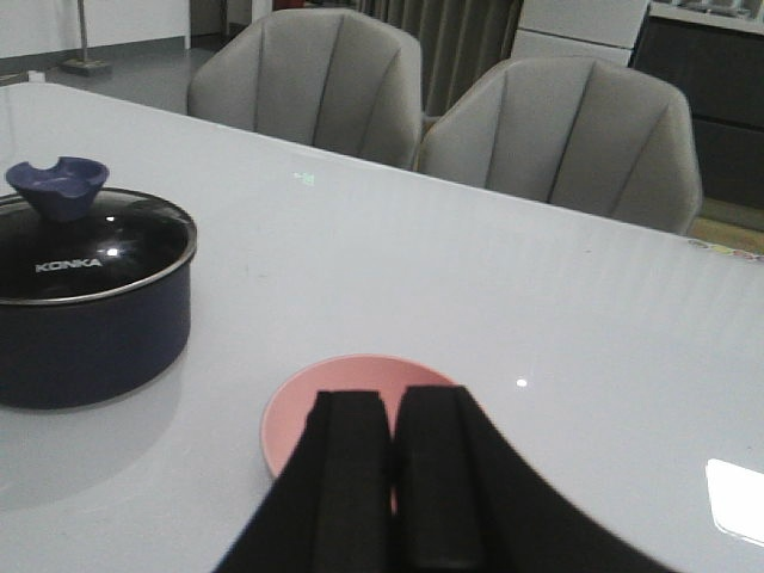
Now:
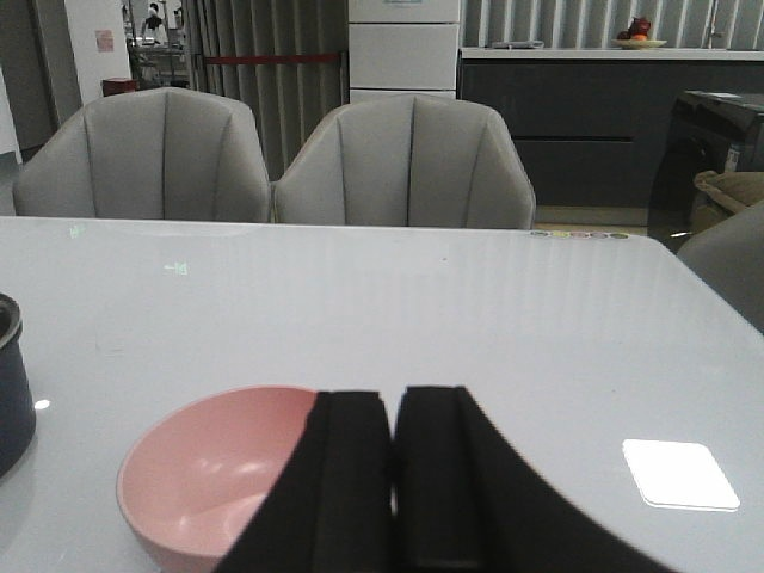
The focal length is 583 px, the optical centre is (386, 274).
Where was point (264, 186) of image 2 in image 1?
[415, 129]
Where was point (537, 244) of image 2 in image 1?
[693, 253]
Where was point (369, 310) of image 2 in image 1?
[500, 291]
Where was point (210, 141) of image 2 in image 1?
[373, 72]
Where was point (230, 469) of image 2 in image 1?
hidden
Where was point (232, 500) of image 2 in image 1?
hidden
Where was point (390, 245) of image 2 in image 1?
[533, 222]
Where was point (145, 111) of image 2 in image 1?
[319, 31]
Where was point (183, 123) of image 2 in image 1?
[351, 49]
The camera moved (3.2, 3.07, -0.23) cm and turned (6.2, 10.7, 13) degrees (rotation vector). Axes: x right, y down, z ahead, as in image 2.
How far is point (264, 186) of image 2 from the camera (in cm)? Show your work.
In image 1: (415, 129)
Lens distortion: small
Corrected for the turn = (415, 129) rotated by (-6.2, -10.7, -13) degrees = (281, 202)
Shift in x = 281 - 264 = 17 px
Pixels from centre = 281 - 386 = -105 px
Depth = (focal length × move right - pixels from centre × move ahead) / shift = (583 × 3.2 - (-105) × (-0.23)) / 17 = (1865.6 - 24.15) / 17 = 1841.45 / 17 = 108.3 cm
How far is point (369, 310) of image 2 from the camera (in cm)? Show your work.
In image 1: (500, 291)
Lens distortion: small
Corrected for the turn = (500, 291) rotated by (-6.2, -10.7, -13) degrees = (399, 340)
Shift in x = 399 - 369 = 30 px
Pixels from centre = 399 - 386 = 13 px
Depth = (focal length × move right - pixels from centre × move ahead) / shift = (583 × 3.2 - 13 × (-0.23)) / 30 = (1865.6 - (-2.99)) / 30 = 1868.59 / 30 = 62.3 cm
